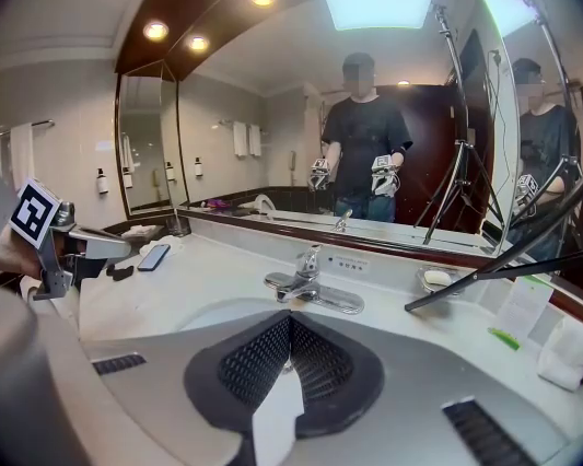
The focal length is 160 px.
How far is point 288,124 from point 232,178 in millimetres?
947

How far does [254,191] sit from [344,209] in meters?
1.265

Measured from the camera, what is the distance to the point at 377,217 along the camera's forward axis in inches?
38.17

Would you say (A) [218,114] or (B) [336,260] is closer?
(B) [336,260]

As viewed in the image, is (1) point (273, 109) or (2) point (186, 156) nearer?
(2) point (186, 156)

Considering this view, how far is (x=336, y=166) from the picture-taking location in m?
0.978

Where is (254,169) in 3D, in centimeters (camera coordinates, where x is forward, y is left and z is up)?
(188.6, 45.0, 77.0)

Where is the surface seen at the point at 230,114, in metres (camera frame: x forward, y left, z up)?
(1.446, 0.647, 1.243)

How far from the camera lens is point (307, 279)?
1.173ft

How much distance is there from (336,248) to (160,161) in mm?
1660

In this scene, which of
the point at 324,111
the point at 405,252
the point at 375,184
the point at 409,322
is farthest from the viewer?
the point at 324,111

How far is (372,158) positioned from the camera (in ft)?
2.813

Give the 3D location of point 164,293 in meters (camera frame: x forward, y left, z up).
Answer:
(0.401, 0.369, -0.180)

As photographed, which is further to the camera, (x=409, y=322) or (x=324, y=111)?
(x=324, y=111)

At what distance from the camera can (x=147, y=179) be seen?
47.17 inches

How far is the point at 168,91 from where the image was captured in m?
0.915

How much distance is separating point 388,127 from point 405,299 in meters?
0.912

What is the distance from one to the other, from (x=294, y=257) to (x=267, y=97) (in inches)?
86.44

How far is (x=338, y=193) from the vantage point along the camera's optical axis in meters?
1.039

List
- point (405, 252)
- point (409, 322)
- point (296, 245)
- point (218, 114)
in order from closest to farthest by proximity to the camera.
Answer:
point (409, 322), point (405, 252), point (296, 245), point (218, 114)

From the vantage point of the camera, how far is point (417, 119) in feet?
3.503

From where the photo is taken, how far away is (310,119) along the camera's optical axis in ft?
5.481

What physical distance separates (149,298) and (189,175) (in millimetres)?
1217
